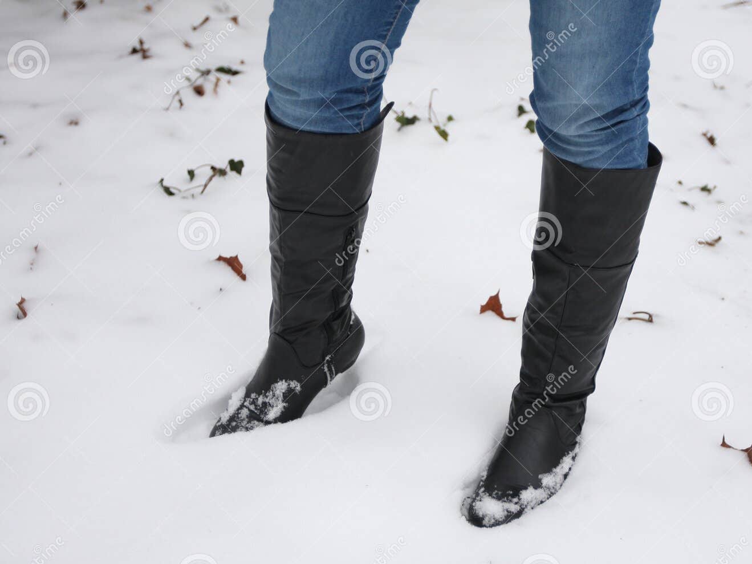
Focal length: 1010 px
what depth is the boot shaft at [316, 230] at
=> About 115.3 centimeters.
how big is the black leather boot at [565, 328] lengthwise
=> About 45.2 centimeters.
what is distance between the boot shaft at [316, 230] and the black leather boot at [565, 328]
=> About 30.5 centimeters.
Where along the depth axis is the black leather boot at [565, 328], counting from the camera?
=> About 114.6 centimeters.
